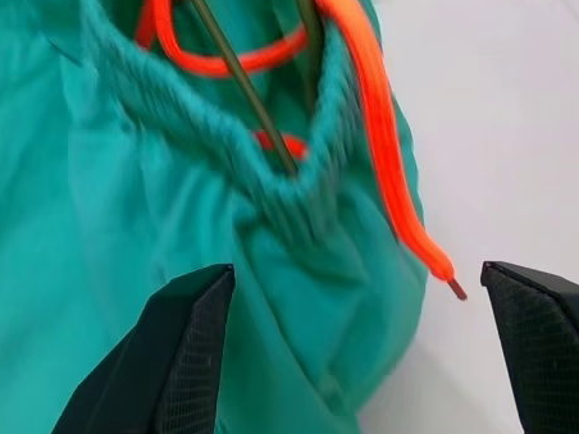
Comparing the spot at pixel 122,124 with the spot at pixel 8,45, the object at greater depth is the spot at pixel 8,45.
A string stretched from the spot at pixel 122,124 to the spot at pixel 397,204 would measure 3.1in.
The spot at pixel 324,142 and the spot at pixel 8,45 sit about 4.8in from each other.
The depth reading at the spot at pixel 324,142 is 4.0in.
